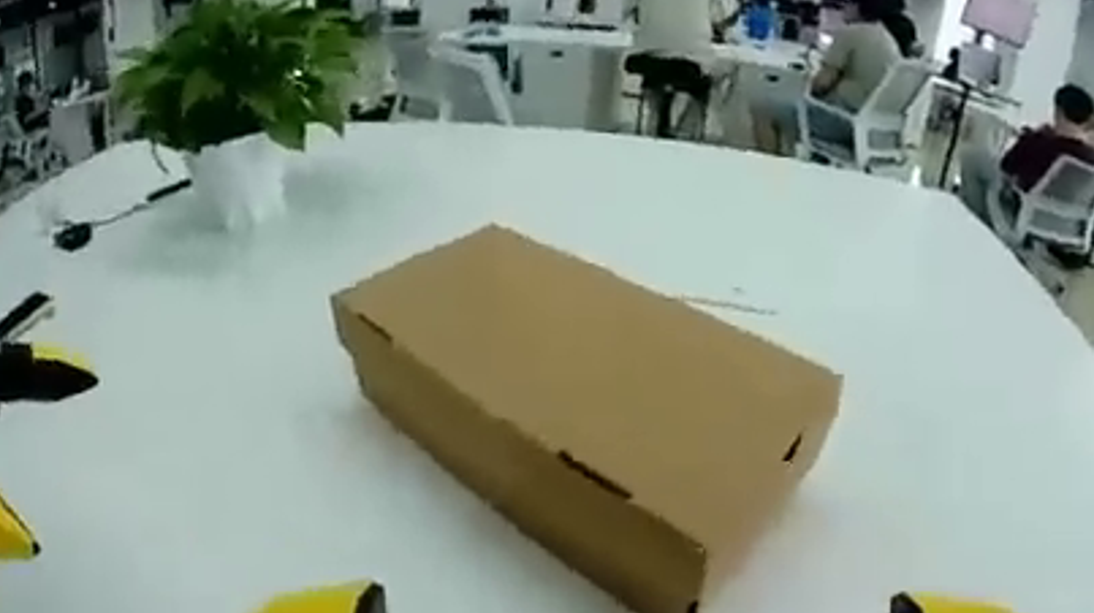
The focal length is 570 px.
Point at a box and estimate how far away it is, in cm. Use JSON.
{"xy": [636, 432], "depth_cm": 26.7}
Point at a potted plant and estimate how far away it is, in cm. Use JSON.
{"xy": [232, 88], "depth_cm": 52.8}
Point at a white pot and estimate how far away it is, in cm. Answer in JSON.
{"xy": [237, 174], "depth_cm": 61.4}
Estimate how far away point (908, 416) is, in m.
0.429
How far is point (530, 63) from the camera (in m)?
3.029
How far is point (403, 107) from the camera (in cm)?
261.6
